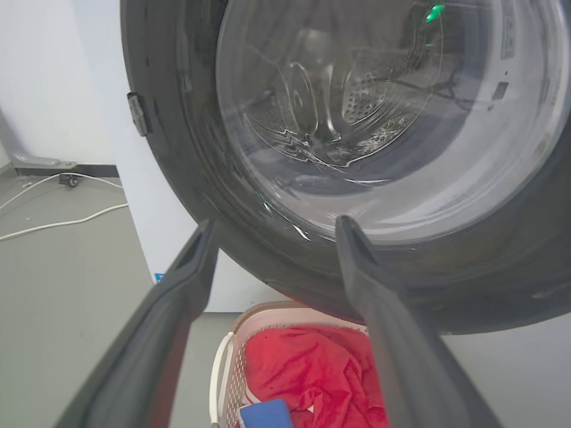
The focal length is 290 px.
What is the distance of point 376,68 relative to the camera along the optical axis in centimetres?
35.8

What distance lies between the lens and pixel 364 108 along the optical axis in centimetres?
39.1

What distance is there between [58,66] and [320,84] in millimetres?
885

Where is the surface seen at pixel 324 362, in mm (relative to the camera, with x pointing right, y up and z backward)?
(59, -226, -445)

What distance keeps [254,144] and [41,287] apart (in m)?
0.652

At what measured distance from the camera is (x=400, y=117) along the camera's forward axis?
395 millimetres

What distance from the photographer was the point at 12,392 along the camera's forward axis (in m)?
0.490

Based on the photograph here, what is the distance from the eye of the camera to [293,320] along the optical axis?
48.5 centimetres

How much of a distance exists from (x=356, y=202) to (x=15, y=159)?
1.174m

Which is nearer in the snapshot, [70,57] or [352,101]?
[352,101]

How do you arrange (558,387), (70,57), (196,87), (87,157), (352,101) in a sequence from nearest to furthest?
(196,87) < (352,101) < (558,387) < (70,57) < (87,157)

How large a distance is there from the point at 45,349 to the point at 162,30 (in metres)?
0.622

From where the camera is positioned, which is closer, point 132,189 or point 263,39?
point 263,39

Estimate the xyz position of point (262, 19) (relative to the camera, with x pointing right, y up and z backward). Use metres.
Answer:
(-0.025, 0.213, -0.310)

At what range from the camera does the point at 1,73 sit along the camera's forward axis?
2.744 ft

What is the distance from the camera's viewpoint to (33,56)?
808 mm

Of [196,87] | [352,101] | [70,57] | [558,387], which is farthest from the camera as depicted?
[70,57]

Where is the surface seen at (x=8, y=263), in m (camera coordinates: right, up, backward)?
(-0.705, -0.125, -0.729)

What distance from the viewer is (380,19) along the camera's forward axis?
31.9cm

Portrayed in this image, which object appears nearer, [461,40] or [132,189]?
[461,40]

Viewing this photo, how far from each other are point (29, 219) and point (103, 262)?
0.358m

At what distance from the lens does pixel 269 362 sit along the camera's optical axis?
1.454 ft

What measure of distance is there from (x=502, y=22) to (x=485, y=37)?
23mm
